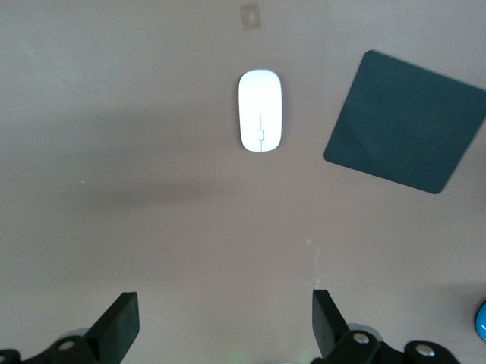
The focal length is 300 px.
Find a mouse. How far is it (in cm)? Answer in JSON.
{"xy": [260, 85], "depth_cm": 39.8}
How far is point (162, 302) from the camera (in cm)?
54.7
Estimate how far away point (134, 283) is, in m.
0.53
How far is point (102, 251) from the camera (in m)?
0.51
